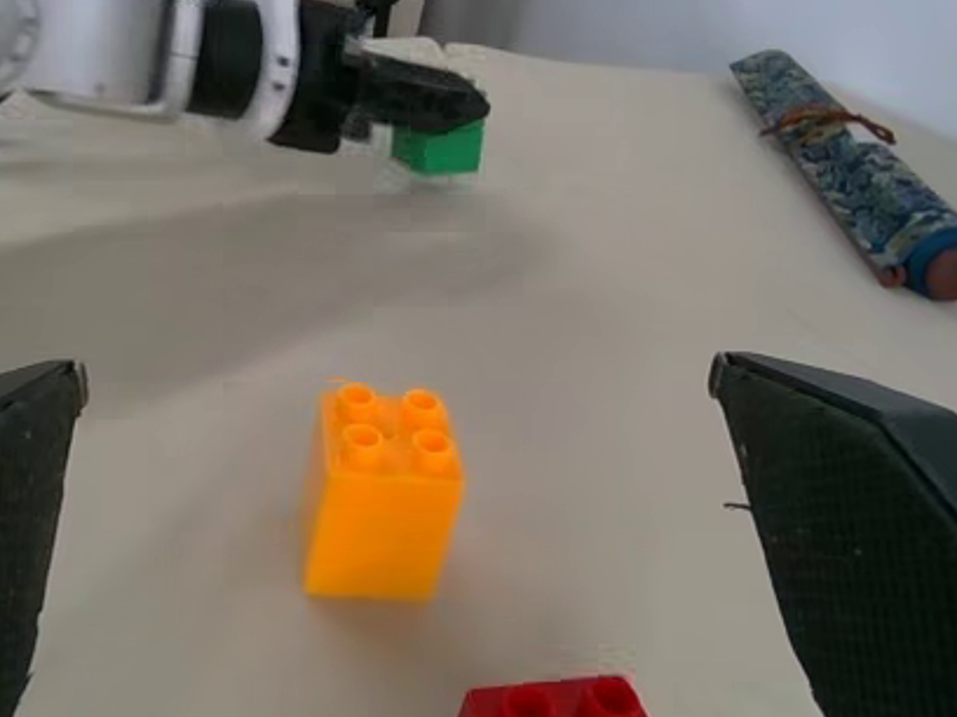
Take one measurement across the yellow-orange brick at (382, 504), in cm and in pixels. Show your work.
Real size ≈ 4.8 cm
Opposite edges: (376, 596), (391, 400)
Size in pixels = sqrt((391 - 376)^2 + (596 - 400)^2) = 197 px
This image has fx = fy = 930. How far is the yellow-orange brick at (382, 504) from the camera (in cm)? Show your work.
Depth = focal length * real size / size in pixels = 930 * 4.8 / 197 = 22.7 cm
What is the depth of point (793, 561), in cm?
8.7
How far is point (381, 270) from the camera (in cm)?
38.1
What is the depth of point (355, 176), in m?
0.455
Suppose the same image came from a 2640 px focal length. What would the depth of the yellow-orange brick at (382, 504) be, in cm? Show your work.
Depth = focal length * real size / size in pixels = 2640 * 4.8 / 197 = 64.3 cm
